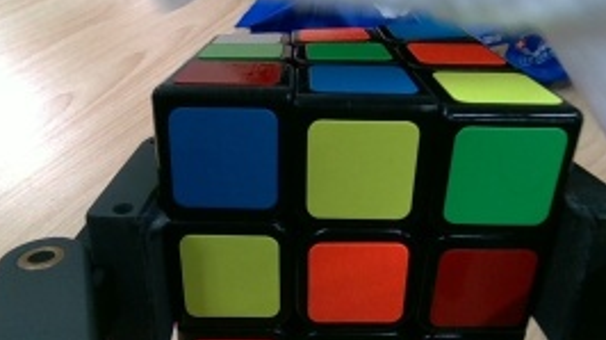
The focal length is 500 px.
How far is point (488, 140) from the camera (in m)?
0.069
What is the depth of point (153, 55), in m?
0.291
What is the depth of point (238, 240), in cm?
7.5
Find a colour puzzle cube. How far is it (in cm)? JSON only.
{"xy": [365, 149], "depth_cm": 6.9}
